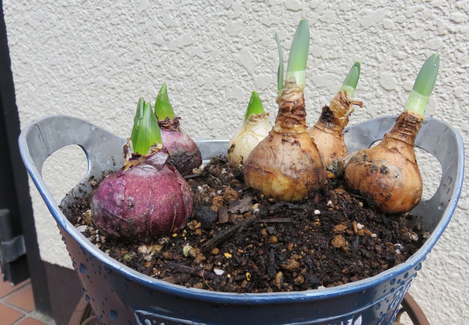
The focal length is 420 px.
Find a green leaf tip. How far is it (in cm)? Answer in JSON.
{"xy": [299, 53], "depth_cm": 30.0}
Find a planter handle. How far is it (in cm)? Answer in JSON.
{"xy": [62, 138], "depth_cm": 31.8}
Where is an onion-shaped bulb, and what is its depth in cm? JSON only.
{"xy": [289, 139], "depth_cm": 30.9}
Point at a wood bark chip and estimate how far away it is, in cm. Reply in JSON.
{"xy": [227, 234], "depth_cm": 28.5}
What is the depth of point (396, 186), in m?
0.31
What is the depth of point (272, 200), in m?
0.31
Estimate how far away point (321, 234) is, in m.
0.29
